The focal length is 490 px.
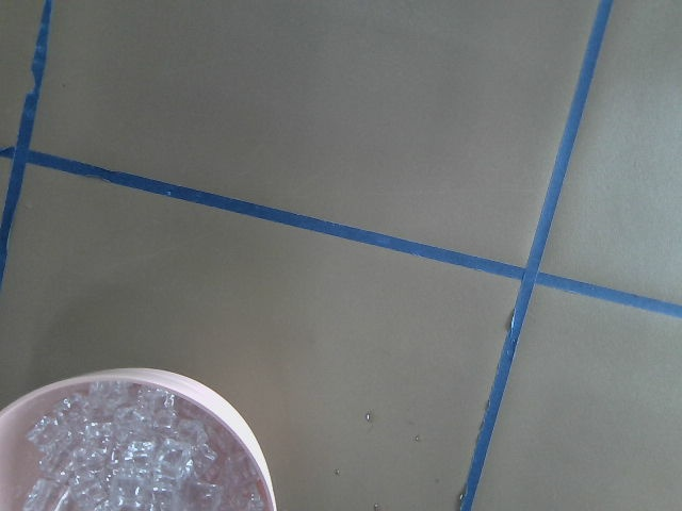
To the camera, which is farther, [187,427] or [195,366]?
[195,366]

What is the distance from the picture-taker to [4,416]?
29.4cm

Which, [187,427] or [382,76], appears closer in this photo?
[187,427]

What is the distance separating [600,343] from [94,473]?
40.2cm

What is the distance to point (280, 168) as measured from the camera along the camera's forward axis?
38.0cm

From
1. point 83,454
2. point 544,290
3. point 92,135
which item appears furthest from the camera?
point 544,290

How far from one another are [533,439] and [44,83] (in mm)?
477

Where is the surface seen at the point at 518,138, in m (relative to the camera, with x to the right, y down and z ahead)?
(0.138, -0.090, 0.386)

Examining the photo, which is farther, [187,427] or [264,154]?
[264,154]

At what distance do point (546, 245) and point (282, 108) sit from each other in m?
0.234

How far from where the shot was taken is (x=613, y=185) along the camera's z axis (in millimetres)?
393

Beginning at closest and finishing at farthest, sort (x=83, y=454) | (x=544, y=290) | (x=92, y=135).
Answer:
(x=83, y=454), (x=92, y=135), (x=544, y=290)

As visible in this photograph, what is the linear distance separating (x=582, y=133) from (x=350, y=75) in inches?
7.41

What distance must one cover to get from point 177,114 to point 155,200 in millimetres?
68

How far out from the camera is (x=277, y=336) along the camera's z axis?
0.392 meters

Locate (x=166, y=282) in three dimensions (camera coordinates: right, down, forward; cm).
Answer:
(-13.7, 2.2, 38.5)

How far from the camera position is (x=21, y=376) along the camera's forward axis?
0.387 m

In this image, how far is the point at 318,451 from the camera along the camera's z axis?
402 millimetres

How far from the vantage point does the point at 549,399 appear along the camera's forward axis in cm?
40.7

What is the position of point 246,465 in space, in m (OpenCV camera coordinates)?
(-0.069, 0.154, 0.357)

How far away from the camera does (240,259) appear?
386mm

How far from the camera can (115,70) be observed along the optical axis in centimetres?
36.9

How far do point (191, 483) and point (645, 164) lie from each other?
1.394ft
